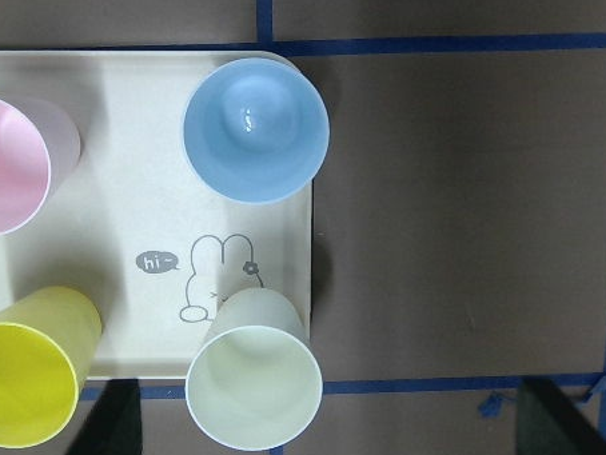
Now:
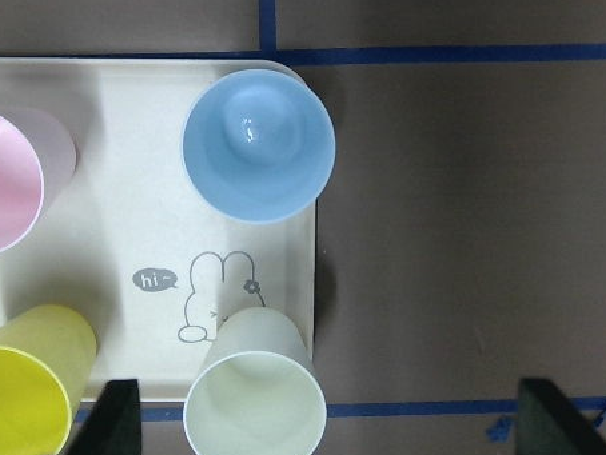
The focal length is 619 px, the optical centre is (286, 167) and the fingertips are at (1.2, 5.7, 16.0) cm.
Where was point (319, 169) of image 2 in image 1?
[314, 154]
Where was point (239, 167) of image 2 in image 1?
[238, 154]
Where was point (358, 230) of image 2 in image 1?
[353, 213]
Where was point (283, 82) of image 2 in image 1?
[280, 71]
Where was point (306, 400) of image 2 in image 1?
[303, 376]
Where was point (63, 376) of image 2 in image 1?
[70, 353]
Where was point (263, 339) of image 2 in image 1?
[262, 318]
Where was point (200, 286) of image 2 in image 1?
[201, 268]
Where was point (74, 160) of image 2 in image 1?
[78, 148]
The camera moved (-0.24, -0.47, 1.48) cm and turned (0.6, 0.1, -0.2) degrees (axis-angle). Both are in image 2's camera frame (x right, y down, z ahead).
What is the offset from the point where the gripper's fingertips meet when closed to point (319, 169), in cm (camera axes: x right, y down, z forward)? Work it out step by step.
Match in image 1: (314, 154)
Lens distortion: small
Without the rotation = (314, 154) rotated by (-0.6, -0.1, 0.2) degrees = (313, 161)
Shift in y = 161 - 169 = -8 px, too small to triangulate
Estimated depth: about 32.7 cm
Right of the camera = (x - centre x) * depth / focal length = (319 - 286) * 32.7 / 619 = 1.7 cm
Down from the camera = (y - centre y) * depth / focal length = (169 - 167) * 32.7 / 619 = 0.1 cm
From the fingertips = (right, down, depth) - fingertips = (1.7, 0.1, 32.7) - (1.2, 5.7, 16.0) = (0.5, -5.6, 16.7) cm
Would closing now pinch that exact spot? no
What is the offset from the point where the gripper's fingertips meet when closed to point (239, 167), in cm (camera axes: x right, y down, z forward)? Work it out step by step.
Match in image 1: (238, 154)
Lens distortion: small
Without the rotation = (238, 154) rotated by (-0.6, -0.1, 0.2) degrees = (237, 160)
Shift in y = 160 - 167 = -7 px, too small to triangulate
Estimated depth: about 38.0 cm
Right of the camera = (x - centre x) * depth / focal length = (239 - 286) * 38.0 / 619 = -2.9 cm
Down from the camera = (y - centre y) * depth / focal length = (167 - 167) * 38.0 / 619 = 0.0 cm
From the fingertips = (right, down, depth) - fingertips = (-2.9, 0.0, 38.0) - (1.2, 5.7, 16.0) = (-4.1, -5.7, 22.0) cm
Would closing now pinch that exact spot? no
